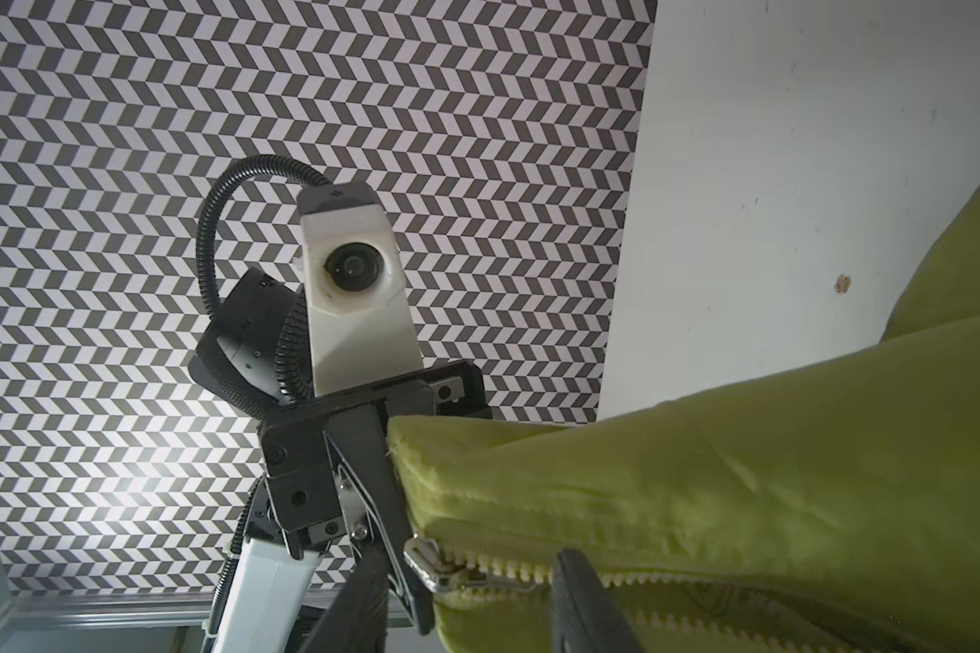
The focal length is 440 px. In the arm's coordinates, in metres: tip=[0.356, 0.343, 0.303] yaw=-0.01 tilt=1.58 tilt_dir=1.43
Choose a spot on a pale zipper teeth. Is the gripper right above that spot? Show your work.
Pale zipper teeth: pixel (653, 578)
Spot straight below the gripper: (972, 597)
Error right in the picture ≈ -0.016 m
Error up in the picture ≈ 0.015 m
Picture right, in the arm's axes = (cos(yaw), sin(yaw)) = (cos(-0.01), sin(-0.01)) = (1.000, -0.010)
Picture up, in the arm's axes = (-sin(yaw), cos(yaw)) = (0.010, 1.000)
Move = error right × picture right + error up × picture up = -0.016 × (1.000, -0.010) + 0.015 × (0.010, 1.000) = (-0.016, 0.015) m
Target = tip + move = (0.356, 0.343) + (-0.016, 0.015) = (0.340, 0.358) m
Length of the move = √((-0.016)² + 0.015²) = 0.022 m
Lined up (within 0.02 m)? 0.022 ≥ 0.02, so no
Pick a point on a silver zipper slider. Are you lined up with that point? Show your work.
Silver zipper slider: pixel (430, 565)
Spot straight below the gripper: (972, 597)
Error right in the picture ≈ -0.027 m
Error up in the picture ≈ 0.024 m
Picture right, in the arm's axes = (cos(yaw), sin(yaw)) = (cos(-0.01), sin(-0.01)) = (1.000, -0.010)
Picture up, in the arm's axes = (-sin(yaw), cos(yaw)) = (0.010, 1.000)
Move = error right × picture right + error up × picture up = -0.027 × (1.000, -0.010) + 0.024 × (0.010, 1.000) = (-0.027, 0.024) m
Target = tip + move = (0.356, 0.343) + (-0.027, 0.024) = (0.329, 0.367) m
Length of the move = √((-0.027)² + 0.024²) = 0.036 m
Lined up (within 0.02 m)? 0.036 ≥ 0.02, so no
